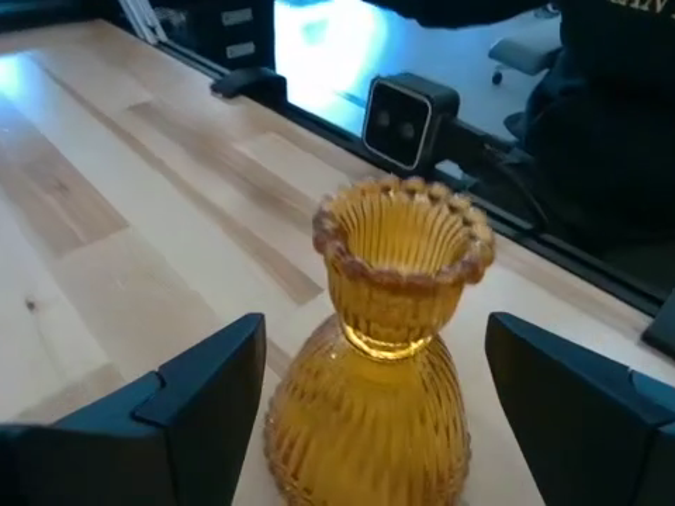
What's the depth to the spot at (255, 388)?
9.6 cm

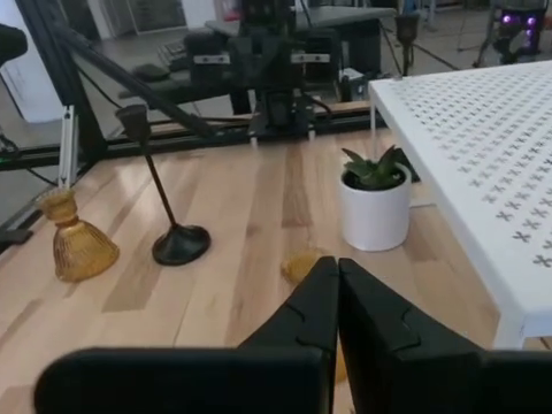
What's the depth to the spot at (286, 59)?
45.3 cm

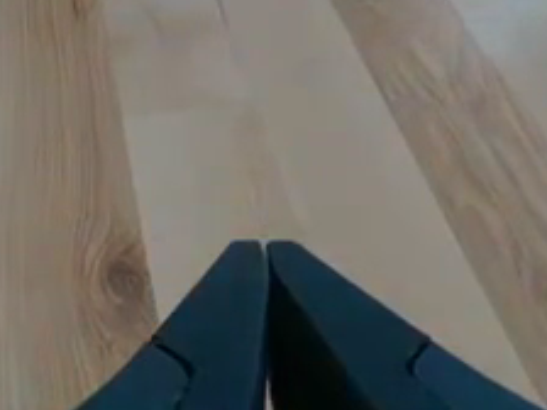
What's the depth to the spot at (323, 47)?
29.4 cm

